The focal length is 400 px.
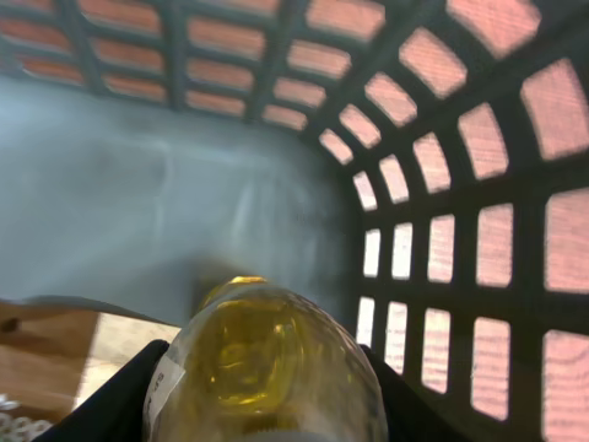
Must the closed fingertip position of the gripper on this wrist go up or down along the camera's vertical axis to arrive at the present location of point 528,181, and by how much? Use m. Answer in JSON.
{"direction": "up", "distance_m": 0.045}

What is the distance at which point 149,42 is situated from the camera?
0.448ft

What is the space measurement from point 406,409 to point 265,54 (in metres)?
0.119

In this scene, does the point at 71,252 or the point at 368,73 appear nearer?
the point at 368,73

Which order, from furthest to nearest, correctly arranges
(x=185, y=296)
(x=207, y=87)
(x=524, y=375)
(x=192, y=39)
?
(x=185, y=296)
(x=207, y=87)
(x=192, y=39)
(x=524, y=375)

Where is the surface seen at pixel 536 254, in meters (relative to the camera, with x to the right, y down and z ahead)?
(0.066, 0.009, 0.114)

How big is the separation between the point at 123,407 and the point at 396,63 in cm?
12.4

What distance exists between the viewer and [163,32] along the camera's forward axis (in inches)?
5.16

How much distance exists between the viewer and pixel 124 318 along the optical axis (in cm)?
17.5

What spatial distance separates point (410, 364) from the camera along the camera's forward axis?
0.508 ft

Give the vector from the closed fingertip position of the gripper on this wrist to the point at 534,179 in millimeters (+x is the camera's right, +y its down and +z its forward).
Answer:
(75, -45, 20)

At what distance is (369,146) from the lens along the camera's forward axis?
17.5 cm

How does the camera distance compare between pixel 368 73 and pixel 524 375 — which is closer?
pixel 524 375

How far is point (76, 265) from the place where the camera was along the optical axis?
0.577 ft

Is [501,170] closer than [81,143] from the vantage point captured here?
Yes

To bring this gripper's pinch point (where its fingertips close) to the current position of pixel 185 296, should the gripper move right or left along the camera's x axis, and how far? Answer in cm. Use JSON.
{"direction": "left", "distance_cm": 4.3}

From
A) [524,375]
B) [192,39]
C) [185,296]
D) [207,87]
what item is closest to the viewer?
[524,375]

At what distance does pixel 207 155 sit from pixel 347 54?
8.9 cm

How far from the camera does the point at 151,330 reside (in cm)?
17.7

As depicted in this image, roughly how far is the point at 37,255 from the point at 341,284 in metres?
0.145

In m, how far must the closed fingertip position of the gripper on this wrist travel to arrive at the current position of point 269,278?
0.103

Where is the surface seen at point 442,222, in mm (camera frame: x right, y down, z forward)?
(53, 1, 150)

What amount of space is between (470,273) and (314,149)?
94 millimetres

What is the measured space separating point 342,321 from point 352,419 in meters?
0.126

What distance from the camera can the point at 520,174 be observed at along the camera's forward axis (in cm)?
11.8

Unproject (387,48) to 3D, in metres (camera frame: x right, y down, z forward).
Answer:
(0.029, -0.054, 0.129)

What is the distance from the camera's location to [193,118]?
7.38 inches
